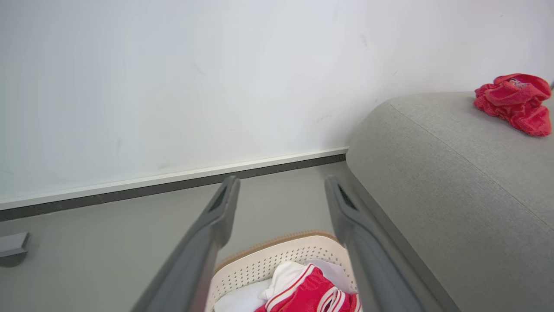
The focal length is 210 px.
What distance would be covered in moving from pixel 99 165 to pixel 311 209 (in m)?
0.61

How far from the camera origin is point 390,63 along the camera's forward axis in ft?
2.08

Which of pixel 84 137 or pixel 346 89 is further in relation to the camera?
pixel 346 89

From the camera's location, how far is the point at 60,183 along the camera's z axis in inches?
20.86

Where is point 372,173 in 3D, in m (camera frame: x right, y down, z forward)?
(0.263, 0.022, 0.578)

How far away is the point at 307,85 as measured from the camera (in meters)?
0.59

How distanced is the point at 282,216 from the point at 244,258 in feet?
0.85

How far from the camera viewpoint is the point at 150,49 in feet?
1.36

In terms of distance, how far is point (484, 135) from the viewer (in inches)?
16.20

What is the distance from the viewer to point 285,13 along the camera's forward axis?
456 millimetres

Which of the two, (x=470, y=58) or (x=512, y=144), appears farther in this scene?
(x=470, y=58)

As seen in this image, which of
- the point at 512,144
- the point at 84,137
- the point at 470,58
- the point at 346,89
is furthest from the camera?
the point at 470,58

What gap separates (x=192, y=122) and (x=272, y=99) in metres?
0.22

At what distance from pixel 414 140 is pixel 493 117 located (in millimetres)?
188

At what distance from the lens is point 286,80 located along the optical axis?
56.1cm

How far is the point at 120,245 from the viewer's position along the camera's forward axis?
1.714 ft

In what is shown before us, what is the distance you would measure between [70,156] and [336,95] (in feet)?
2.39

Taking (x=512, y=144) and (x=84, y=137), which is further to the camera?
(x=84, y=137)

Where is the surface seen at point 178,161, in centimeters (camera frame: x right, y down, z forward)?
(-28.7, -1.0, 61.5)

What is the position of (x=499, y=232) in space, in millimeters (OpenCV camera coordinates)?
(369, 112, 332)

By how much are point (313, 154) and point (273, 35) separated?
417 mm

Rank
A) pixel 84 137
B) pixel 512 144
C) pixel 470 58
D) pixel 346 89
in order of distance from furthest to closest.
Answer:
pixel 470 58 → pixel 346 89 → pixel 84 137 → pixel 512 144

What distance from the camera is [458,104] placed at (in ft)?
1.63
